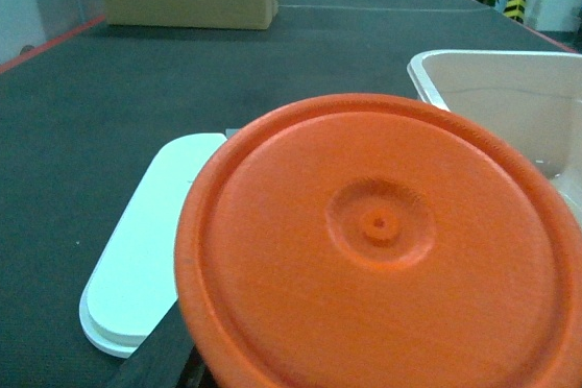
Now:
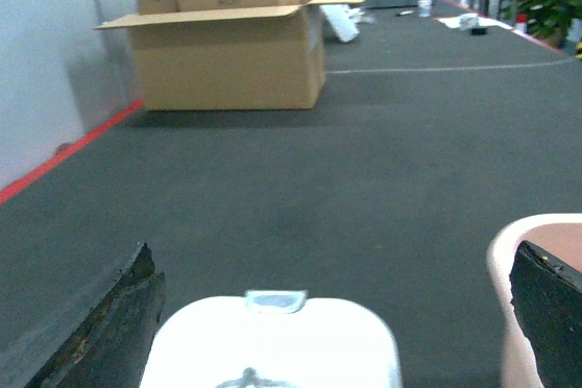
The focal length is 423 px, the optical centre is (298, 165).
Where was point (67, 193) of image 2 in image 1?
[45, 78]
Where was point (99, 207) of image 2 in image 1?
[80, 87]
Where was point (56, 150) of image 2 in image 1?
[21, 51]
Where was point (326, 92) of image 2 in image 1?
[278, 19]
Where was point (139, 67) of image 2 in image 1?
out of view
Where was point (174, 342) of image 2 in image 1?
[173, 155]
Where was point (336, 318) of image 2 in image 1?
hidden
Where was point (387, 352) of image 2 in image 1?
hidden
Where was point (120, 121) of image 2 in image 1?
[82, 31]
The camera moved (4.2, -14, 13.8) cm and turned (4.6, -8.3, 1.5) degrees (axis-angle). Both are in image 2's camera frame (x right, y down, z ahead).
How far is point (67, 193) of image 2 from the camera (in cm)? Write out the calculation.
Same point in image 1: (45, 78)
Lens distortion: small
Corrected for the turn = (45, 78) rotated by (-4.6, 8.3, -1.5) degrees = (123, 123)
Shift in y = 123 - 193 = -70 px
Pixels from centre = 123 - 165 = -42 px
Depth = (focal length × move down - pixels from centre × move ahead) / shift = (423 × (-14) - (-42) × 13.8) / (-70) = (-5922 - (-579.6)) / (-70) = -5342.4 / (-70) = 76.3 cm
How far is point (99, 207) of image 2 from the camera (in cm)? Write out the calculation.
Same point in image 1: (80, 87)
Lens distortion: small
Corrected for the turn = (80, 87) rotated by (-4.6, 8.3, -1.5) degrees = (153, 130)
Shift in y = 130 - 207 = -77 px
Pixels from centre = 130 - 165 = -35 px
Depth = (focal length × move down - pixels from centre × move ahead) / shift = (423 × (-14) - (-35) × 13.8) / (-77) = (-5922 - (-483)) / (-77) = -5439 / (-77) = 70.6 cm
